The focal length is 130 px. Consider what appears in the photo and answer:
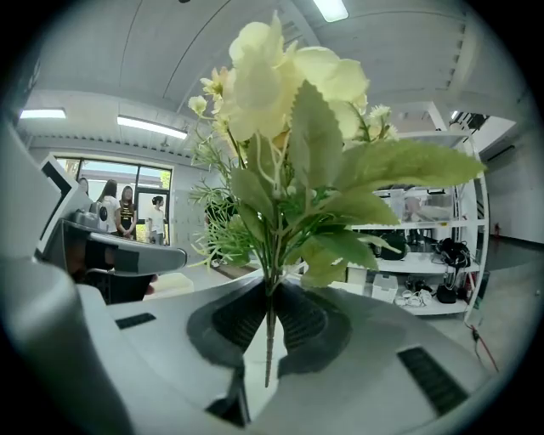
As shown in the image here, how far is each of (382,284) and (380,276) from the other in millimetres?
139

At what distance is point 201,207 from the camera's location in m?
3.104

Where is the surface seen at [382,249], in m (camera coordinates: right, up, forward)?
(1.106, -0.336, 1.024)

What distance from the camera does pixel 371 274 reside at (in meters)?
1.165

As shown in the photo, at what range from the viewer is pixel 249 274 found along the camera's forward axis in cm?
71.0

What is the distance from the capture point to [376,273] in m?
1.145

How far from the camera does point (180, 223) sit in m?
2.696

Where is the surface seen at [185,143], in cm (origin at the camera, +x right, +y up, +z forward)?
(-196.6, 166.0, 238.6)

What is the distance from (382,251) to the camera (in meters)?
1.017

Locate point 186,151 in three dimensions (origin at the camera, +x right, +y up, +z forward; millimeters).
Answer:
(-2188, 1648, 2750)

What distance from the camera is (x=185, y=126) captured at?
1842 millimetres

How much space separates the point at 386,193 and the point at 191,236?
12.084ft

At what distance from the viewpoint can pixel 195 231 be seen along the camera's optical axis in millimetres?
2982

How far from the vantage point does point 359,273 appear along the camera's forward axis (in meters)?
1.094

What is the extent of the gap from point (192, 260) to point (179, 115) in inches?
122.90
